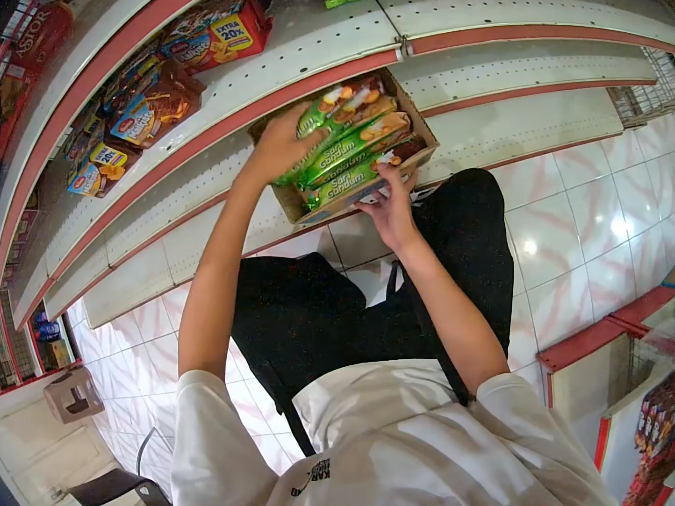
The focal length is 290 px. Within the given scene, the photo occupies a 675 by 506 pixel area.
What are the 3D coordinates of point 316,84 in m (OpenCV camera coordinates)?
(-0.030, -0.204, 0.304)

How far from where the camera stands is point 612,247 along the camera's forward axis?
2.540 feet

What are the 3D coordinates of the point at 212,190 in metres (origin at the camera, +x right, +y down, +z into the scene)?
(-0.280, -0.140, 0.586)

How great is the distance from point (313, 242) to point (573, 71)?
3.146 feet

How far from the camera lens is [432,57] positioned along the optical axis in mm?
467

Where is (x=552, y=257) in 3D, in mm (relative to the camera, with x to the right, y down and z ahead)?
(767, 11, 821)

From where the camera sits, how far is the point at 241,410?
103.8 centimetres

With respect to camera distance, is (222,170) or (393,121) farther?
(222,170)

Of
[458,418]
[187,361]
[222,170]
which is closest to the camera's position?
[458,418]

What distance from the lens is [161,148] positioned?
1.093 ft

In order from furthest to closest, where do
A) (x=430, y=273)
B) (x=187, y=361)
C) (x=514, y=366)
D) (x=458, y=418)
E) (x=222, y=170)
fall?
1. (x=514, y=366)
2. (x=222, y=170)
3. (x=430, y=273)
4. (x=187, y=361)
5. (x=458, y=418)

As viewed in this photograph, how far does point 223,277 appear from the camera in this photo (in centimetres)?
32.4

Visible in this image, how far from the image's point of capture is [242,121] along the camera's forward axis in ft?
1.068

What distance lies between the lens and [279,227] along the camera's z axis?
877mm

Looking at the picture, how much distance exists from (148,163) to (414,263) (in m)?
0.427

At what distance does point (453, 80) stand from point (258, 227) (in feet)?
2.194

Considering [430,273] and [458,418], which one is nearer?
[458,418]

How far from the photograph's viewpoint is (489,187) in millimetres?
461

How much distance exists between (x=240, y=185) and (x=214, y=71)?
17.6cm

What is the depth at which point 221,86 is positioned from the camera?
0.314 meters

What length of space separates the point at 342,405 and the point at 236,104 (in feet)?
1.534

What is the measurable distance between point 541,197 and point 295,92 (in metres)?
0.932

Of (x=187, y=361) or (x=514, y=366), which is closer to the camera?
(x=187, y=361)
